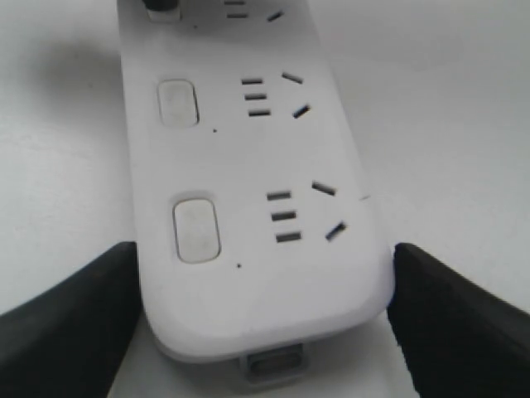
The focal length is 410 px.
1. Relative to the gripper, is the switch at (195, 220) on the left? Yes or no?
Yes
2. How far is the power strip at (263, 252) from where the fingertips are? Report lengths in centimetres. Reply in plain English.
The gap between the jaw tips and the power strip at (263, 252) is about 1.6 centimetres.
